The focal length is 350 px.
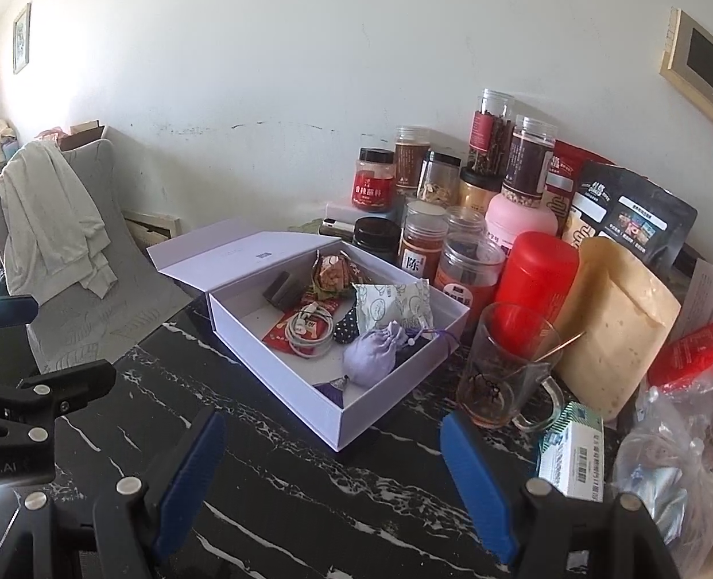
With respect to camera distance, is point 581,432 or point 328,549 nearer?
point 328,549

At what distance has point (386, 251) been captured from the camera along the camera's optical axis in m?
0.528

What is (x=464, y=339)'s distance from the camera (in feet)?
1.498

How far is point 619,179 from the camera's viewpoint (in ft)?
1.136

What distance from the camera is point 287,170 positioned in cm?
71.9

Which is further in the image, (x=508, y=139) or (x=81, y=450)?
(x=508, y=139)

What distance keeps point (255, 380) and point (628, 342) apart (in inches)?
15.99

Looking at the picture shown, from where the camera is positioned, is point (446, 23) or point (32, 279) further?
point (32, 279)

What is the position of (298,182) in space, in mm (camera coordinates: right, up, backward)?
(-122, 231, -725)

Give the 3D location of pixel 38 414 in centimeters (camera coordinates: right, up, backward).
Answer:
(-11.3, -4.2, -8.1)

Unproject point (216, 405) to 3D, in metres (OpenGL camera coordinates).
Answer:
(-0.144, -0.119, -0.331)

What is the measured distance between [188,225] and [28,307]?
2.787 ft

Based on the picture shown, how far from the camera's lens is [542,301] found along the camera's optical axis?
364 mm

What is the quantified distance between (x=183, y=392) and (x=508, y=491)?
1.159 ft

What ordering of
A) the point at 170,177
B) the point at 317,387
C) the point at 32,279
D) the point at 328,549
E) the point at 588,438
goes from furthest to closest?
the point at 170,177 → the point at 32,279 → the point at 317,387 → the point at 588,438 → the point at 328,549

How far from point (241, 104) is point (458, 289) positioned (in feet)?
2.010

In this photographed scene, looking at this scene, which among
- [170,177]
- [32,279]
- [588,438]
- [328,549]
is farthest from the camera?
[170,177]

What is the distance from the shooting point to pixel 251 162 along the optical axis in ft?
2.447

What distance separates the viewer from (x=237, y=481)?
0.265 m

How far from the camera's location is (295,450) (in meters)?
0.300

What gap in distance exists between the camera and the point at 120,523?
1.98 inches

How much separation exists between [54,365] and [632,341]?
3.553ft

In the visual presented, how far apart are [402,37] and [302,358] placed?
550mm
